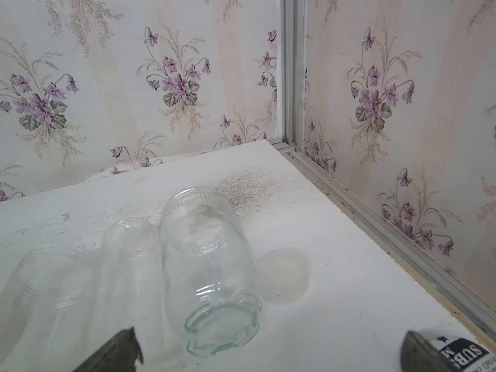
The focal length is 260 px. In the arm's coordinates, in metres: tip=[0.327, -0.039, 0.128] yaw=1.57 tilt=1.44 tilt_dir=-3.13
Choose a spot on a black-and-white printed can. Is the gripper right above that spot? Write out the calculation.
Black-and-white printed can: pixel (469, 364)
Spot straight below the gripper: below the picture
Offset right in the picture ≈ 0.125 m
Offset up in the picture ≈ 0.033 m
Picture right, in the arm's axes = (cos(yaw), sin(yaw)) = (cos(1.57), sin(1.57)) = (0.001, 1.000)
Picture up, in the arm's axes = (-sin(yaw), cos(yaw)) = (-1.000, 0.001)
Move = offset right × picture right + offset up × picture up = 0.125 × (0.001, 1.000) + 0.033 × (-1.000, 0.001) = (-0.033, 0.125) m
Target = tip + move = (0.327, -0.039) + (-0.033, 0.125) = (0.294, 0.086) m
Distance to move = √((-0.033)² + 0.125²) = 0.129 m
Lined up (within 0.02 m)? 0.129 ≥ 0.02, so no
